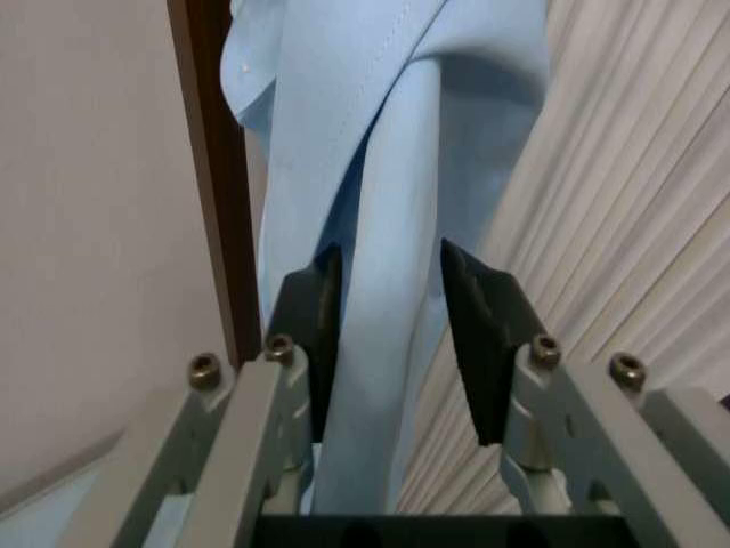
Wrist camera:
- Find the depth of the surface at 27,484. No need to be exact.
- 53 centimetres
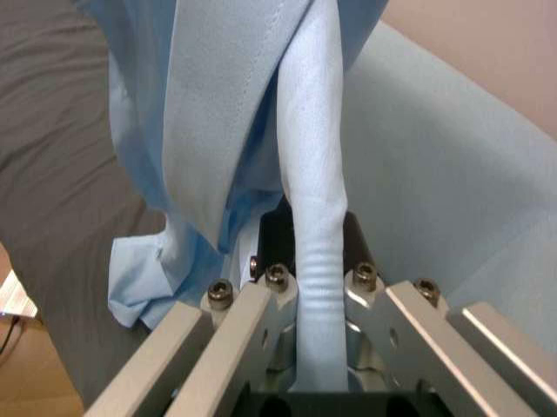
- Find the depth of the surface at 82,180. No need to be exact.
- 62 centimetres
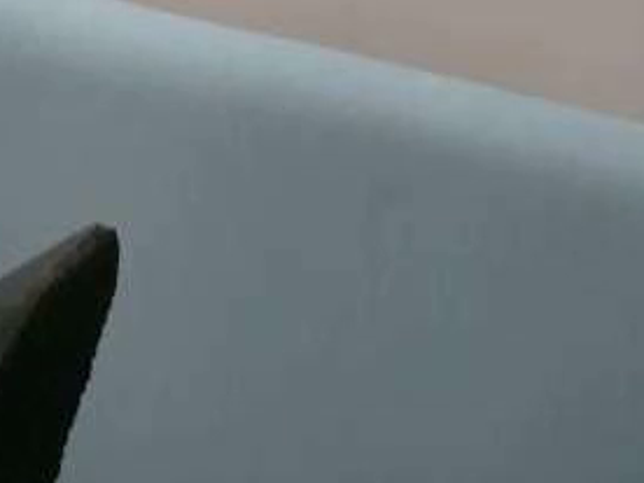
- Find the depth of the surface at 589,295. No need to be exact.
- 35 centimetres
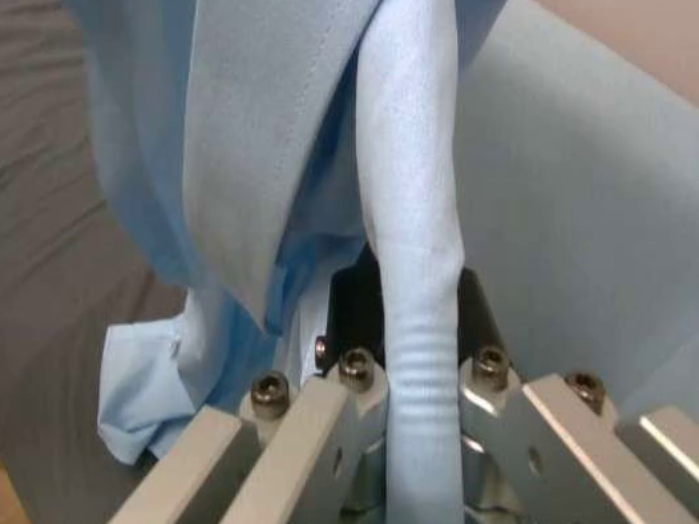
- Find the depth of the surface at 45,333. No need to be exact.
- 56 centimetres
